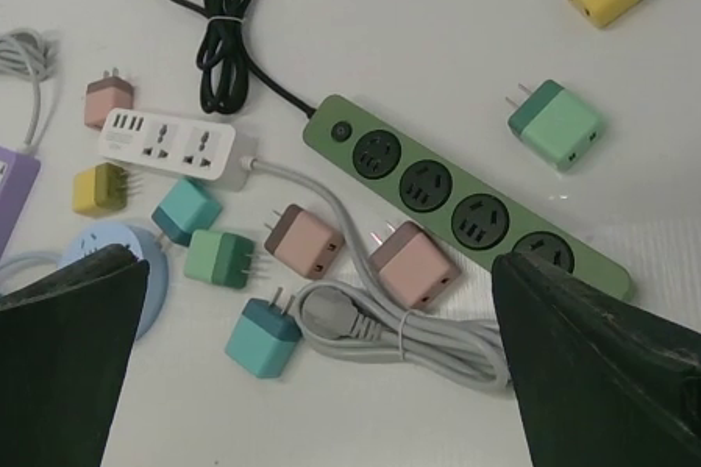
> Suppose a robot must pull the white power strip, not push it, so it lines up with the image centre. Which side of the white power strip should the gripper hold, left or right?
right
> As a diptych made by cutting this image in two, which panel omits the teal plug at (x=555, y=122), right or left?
left
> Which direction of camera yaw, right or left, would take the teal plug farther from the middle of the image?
left
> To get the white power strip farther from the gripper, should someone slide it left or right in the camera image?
left
